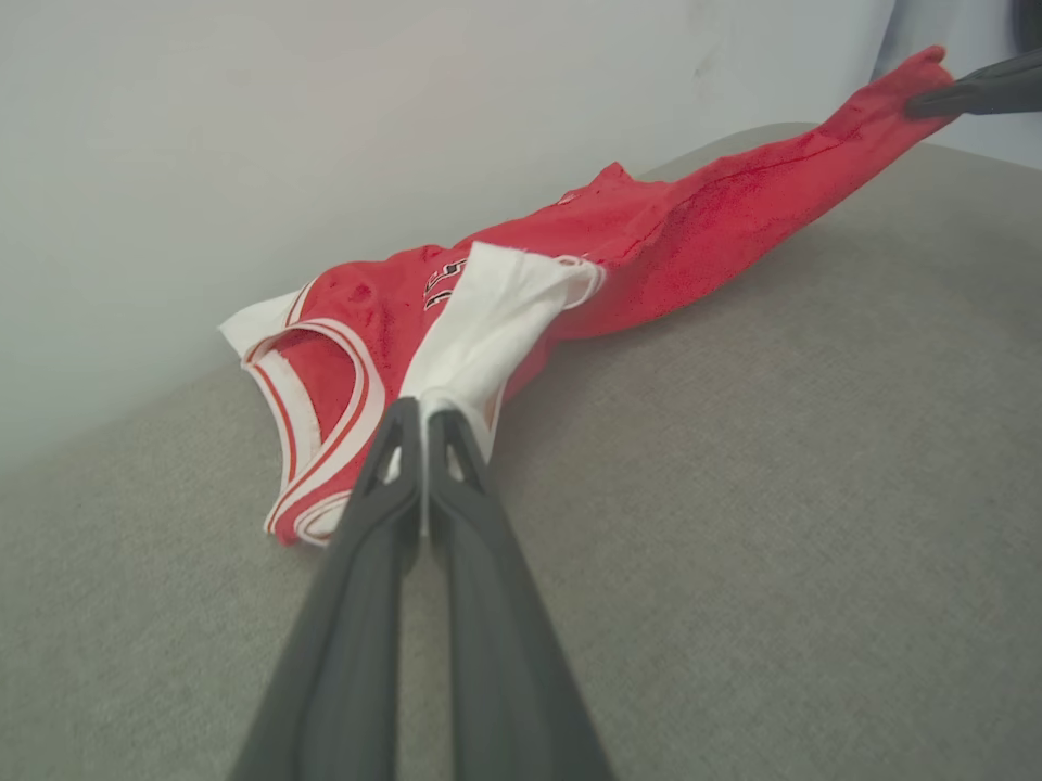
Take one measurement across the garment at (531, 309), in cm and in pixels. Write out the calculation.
Real size ≈ 40.0 cm
Opposite edges: (279, 428), (942, 118)
Apparent size = √((942 − 279)² + (428 − 118)²) = 732 px
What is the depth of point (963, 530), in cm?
21.7
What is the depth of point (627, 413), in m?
0.28
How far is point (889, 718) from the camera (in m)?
0.18
